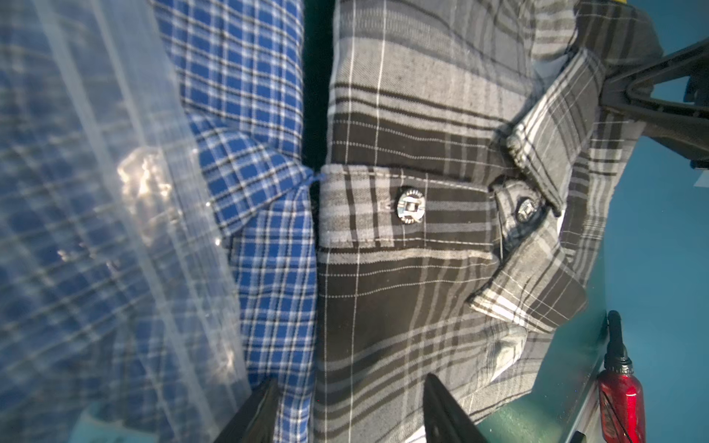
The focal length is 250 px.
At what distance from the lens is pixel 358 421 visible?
0.337 feet

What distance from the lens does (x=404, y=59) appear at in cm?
9.1

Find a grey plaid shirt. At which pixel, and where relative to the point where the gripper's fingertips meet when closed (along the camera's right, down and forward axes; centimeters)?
(414, 115), offset (2.4, -9.0, 0.2)

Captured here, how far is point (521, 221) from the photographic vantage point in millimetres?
137

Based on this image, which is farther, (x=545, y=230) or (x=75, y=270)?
(x=545, y=230)

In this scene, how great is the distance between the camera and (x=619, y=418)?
363 mm

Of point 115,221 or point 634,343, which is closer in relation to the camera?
point 115,221

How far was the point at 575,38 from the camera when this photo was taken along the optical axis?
0.15 metres

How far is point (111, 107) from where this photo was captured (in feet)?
0.20

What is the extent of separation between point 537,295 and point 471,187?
85 millimetres

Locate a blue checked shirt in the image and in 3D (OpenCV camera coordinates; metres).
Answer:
[261, 96], at (-0.029, -0.038, 0.079)

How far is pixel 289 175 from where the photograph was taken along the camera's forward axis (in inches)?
3.14

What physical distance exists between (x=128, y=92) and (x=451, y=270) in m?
0.13

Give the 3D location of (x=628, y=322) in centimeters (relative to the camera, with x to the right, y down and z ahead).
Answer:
(45.1, 15.1, 40.3)

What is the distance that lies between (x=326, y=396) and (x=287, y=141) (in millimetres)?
88

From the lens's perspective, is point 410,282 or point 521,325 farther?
point 521,325

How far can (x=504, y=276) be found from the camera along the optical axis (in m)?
0.14

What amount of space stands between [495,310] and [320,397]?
4.20 inches

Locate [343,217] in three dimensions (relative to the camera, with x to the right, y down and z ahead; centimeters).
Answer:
(-0.3, -0.2, 8.7)
